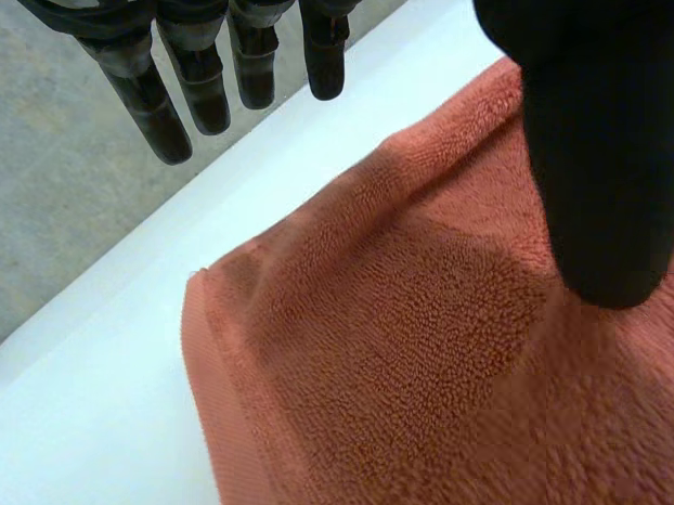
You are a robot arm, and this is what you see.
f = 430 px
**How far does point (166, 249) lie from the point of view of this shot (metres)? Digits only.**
0.42

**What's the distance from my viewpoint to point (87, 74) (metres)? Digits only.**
0.46

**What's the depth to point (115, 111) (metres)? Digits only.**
0.48

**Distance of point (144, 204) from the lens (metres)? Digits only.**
0.53

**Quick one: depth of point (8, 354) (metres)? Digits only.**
0.45

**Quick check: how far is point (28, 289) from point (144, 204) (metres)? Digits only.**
0.17

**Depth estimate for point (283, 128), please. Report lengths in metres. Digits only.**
0.49

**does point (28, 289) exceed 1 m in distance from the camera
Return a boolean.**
false

